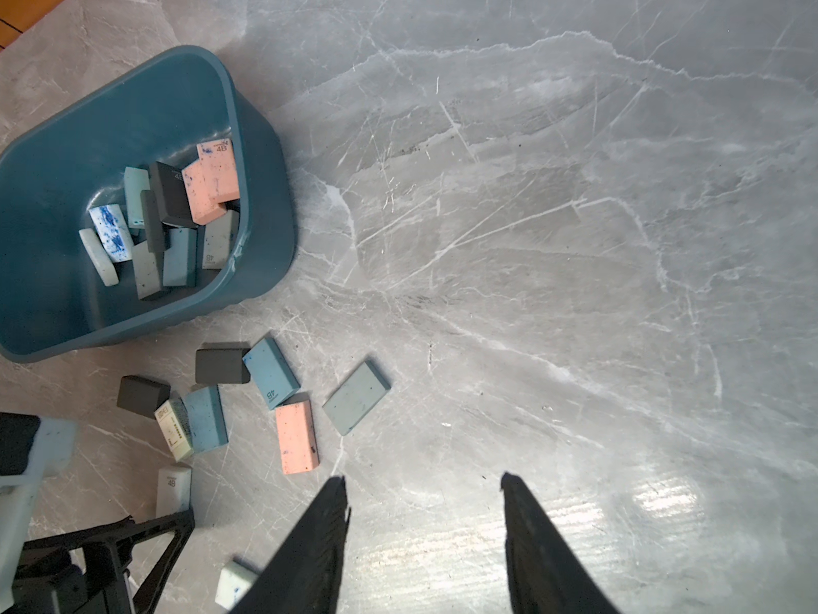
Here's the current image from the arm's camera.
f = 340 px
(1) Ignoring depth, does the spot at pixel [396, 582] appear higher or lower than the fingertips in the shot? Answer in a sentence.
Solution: The spot at pixel [396, 582] is lower in the shot.
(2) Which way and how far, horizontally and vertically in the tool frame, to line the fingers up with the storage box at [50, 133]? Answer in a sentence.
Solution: To line the gripper up with the storage box at [50, 133] in its own frame, it should move 28.8 centimetres left and 7.7 centimetres up.
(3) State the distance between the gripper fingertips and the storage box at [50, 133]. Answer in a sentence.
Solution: From the fingertips, the distance to the storage box at [50, 133] comes to 37.1 centimetres.
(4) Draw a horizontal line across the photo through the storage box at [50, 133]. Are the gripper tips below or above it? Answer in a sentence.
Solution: In the photo, the gripper tips are below the storage box at [50, 133].
